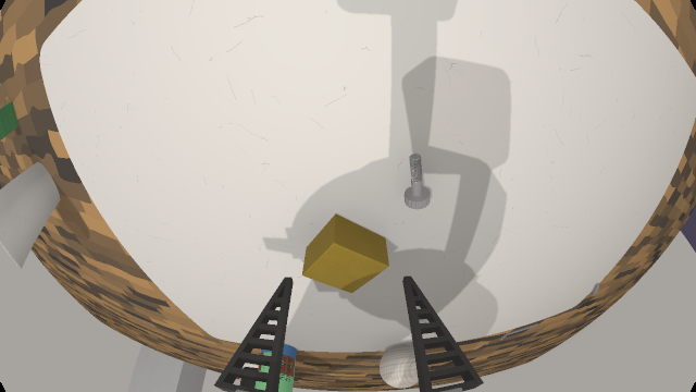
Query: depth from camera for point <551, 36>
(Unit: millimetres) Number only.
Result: 63
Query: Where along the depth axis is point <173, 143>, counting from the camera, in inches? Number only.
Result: 3.8
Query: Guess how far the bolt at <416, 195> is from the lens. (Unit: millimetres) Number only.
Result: 106
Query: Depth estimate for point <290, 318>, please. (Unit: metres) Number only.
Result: 0.207
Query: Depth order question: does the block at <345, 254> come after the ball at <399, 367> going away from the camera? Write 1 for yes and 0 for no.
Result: 0
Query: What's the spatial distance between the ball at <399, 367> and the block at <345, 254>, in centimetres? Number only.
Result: 20.0
